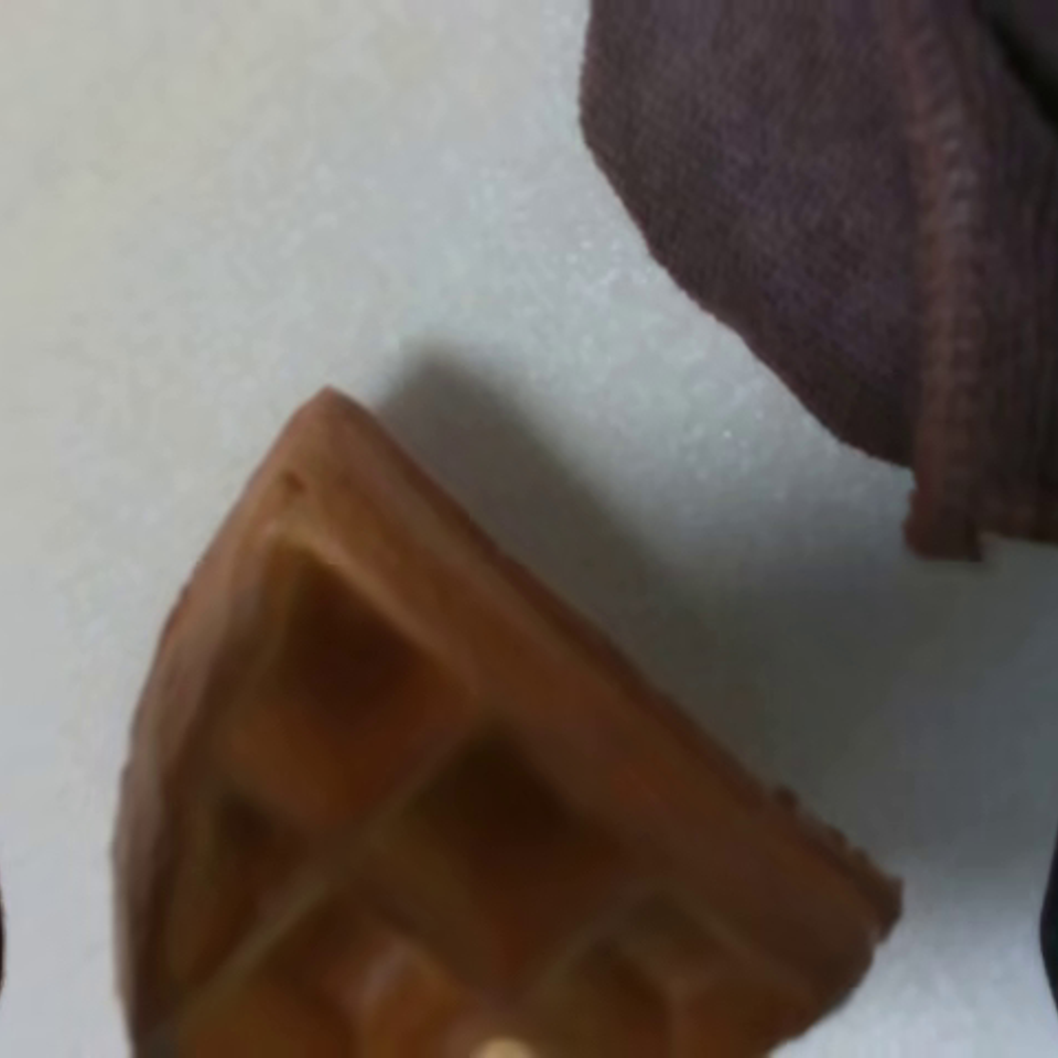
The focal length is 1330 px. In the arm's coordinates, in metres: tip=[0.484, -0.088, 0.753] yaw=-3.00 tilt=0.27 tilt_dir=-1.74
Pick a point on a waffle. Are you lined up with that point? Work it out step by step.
Waffle: pixel (426, 814)
Where the gripper would land: (519, 862)
Error right in the image ≈ -0.008 m
Error up in the image ≈ 0.006 m
Image right, in the arm's axes = (cos(yaw), sin(yaw)) = (cos(-3.00), sin(-3.00)) = (-0.990, -0.141)
Image up, in the arm's axes = (-sin(yaw), cos(yaw)) = (0.141, -0.990)
Move = error right × image right + error up × image up = -0.008 × (-0.990, -0.141) + 0.006 × (0.141, -0.990) = (0.009, -0.005) m
New position = tip + move = (0.484, -0.088) + (0.009, -0.005) = (0.493, -0.093) m
Distance to move = √(0.009² + (-0.005)²) = 0.010 m
Lined up (within 0.02 m)? 0.010 < 0.02, so yes
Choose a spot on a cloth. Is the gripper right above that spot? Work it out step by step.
Cloth: pixel (931, 201)
Where the gripper would land: (519, 862)
Error right in the image ≈ 0.033 m
Error up in the image ≈ 0.058 m
Image right, in the arm's axes = (cos(yaw), sin(yaw)) = (cos(-3.00), sin(-3.00)) = (-0.990, -0.141)
Image up, in the arm's axes = (-sin(yaw), cos(yaw)) = (0.141, -0.990)
Move = error right × image right + error up × image up = 0.033 × (-0.990, -0.141) + 0.058 × (0.141, -0.990) = (-0.024, -0.062) m
New position = tip + move = (0.484, -0.088) + (-0.024, -0.062) = (0.460, -0.150) m
Distance to move = √((-0.024)² + (-0.062)²) = 0.066 m
Lined up (within 0.02 m)? 0.066 ≥ 0.02, so no
